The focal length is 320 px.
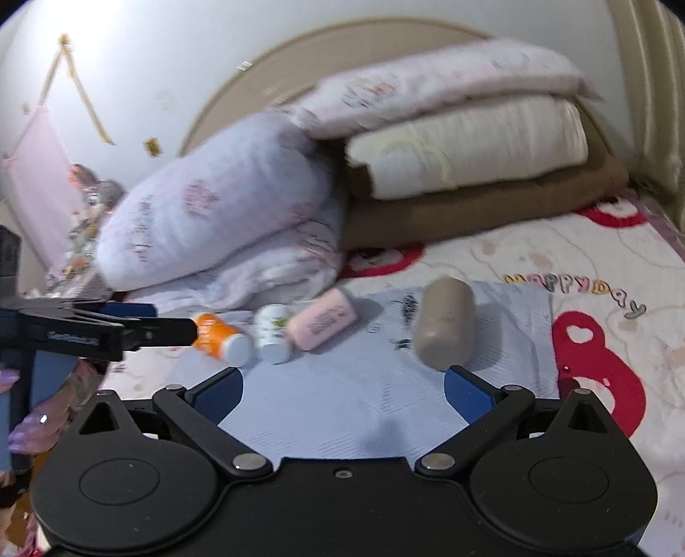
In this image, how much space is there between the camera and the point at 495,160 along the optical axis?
19.53 inches

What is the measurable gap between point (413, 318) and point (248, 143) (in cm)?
40.7

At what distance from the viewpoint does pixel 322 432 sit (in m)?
0.388

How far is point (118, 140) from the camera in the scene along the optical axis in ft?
3.579

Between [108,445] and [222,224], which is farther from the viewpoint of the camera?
[222,224]

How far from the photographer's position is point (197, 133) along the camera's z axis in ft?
3.191

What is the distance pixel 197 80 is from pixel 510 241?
117.2 centimetres

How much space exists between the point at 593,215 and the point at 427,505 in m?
0.697

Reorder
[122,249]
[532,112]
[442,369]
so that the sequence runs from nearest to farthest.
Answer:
[442,369]
[532,112]
[122,249]

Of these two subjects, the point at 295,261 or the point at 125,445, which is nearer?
the point at 125,445

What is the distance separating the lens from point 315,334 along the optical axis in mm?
487

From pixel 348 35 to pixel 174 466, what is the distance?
1.035m

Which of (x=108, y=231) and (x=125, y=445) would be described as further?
(x=108, y=231)

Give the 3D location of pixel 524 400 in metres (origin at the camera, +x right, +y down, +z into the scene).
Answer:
(0.053, 0.031, 0.081)

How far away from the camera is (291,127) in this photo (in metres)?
0.519

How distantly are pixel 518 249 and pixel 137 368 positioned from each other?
0.916 metres

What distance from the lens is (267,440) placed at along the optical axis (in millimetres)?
403

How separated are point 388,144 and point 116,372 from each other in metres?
0.875

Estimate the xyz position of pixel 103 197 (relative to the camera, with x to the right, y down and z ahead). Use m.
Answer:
(-1.158, -0.477, 1.151)

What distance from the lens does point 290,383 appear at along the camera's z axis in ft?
1.556

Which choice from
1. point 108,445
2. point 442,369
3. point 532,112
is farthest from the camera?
point 532,112

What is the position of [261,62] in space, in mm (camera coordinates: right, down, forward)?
(-264, -745, 788)

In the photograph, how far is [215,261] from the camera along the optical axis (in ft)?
2.088
